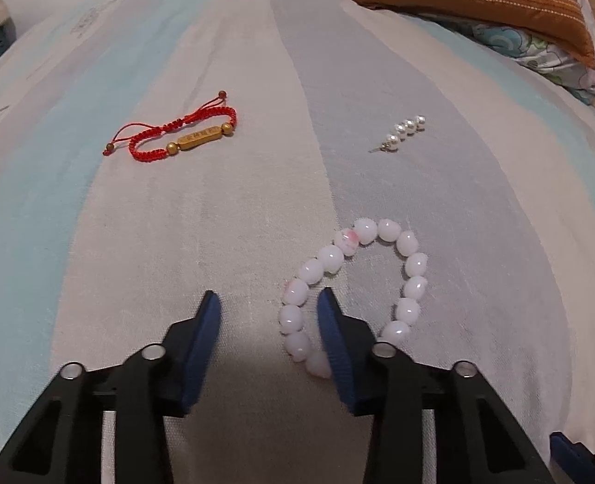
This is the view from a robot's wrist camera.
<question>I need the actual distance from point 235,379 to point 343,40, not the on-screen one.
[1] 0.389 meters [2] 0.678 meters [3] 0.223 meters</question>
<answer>1</answer>
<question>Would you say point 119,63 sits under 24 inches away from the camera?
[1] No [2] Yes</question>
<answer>2</answer>
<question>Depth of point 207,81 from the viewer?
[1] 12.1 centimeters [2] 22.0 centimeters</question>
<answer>2</answer>
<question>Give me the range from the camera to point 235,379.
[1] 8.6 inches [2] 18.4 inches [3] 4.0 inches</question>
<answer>3</answer>
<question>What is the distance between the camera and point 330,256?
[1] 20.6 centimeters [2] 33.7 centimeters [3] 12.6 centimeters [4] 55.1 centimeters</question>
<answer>3</answer>
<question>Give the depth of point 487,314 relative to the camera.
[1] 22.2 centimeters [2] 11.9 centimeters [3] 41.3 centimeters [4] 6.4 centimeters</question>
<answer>2</answer>
